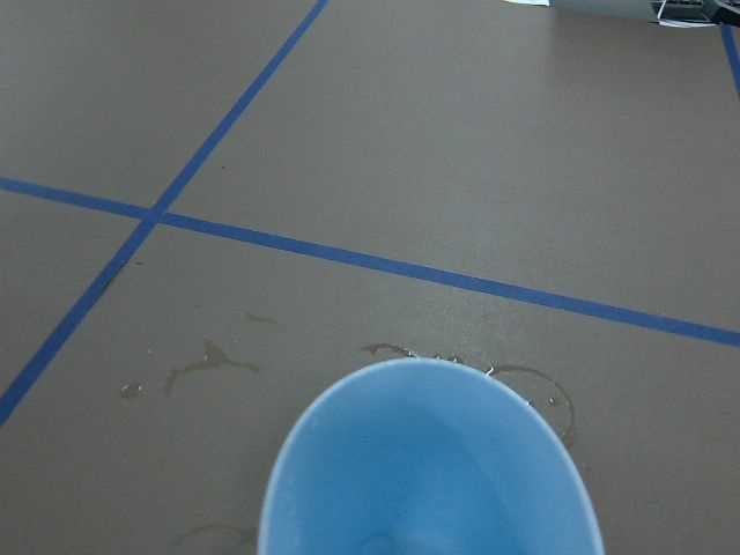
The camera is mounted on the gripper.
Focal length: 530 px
camera to the spot at pixel 342,186 distance pls
Approx. 356 mm
What is the depth value of the spot at pixel 109,241?
Approx. 316 mm
Distance of the spot at pixel 60,21 from the lens?
Approx. 486 mm
Find the depth of the spot at pixel 50,495.
Approx. 223 mm
